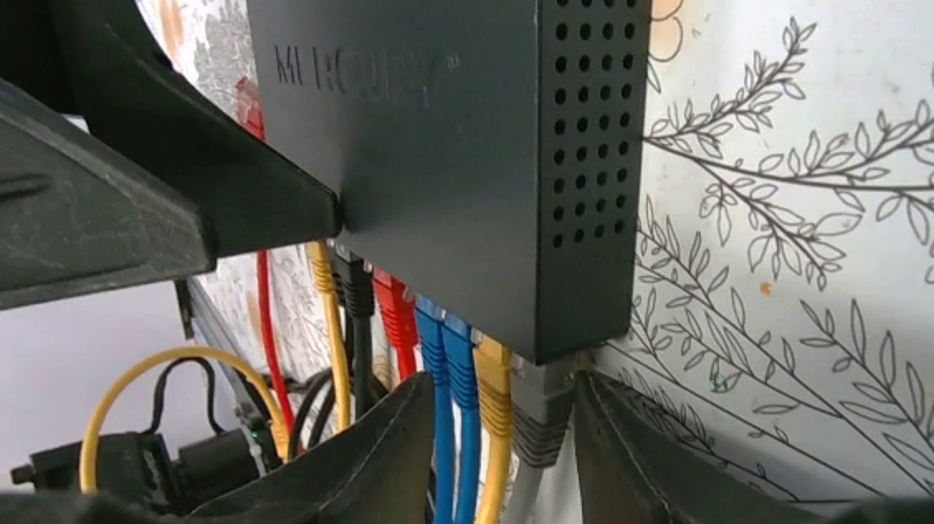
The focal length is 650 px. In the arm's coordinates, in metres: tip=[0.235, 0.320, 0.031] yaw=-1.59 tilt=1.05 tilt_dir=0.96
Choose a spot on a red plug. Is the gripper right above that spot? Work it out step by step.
Red plug: at (397, 306)
Where the gripper would land: (507, 387)
Error right in the image: about -0.059 m
Error up in the image: about 0.001 m
Image right, in the arm's axes = (cos(yaw), sin(yaw)) = (cos(-1.59), sin(-1.59)) = (-0.019, -1.000)
Image up, in the arm's axes = (-sin(yaw), cos(yaw)) = (1.000, -0.019)
Move = error right * image right + error up * image up = -0.059 * (-0.019, -1.000) + 0.001 * (1.000, -0.019) = (0.002, 0.059) m
Goal = tip + move = (0.235, 0.320) + (0.002, 0.059) = (0.237, 0.379) m
Length of the move = sqrt(0.002^2 + 0.059^2) = 0.059 m
Lined up (within 0.02 m)? 0.059 >= 0.02, so no
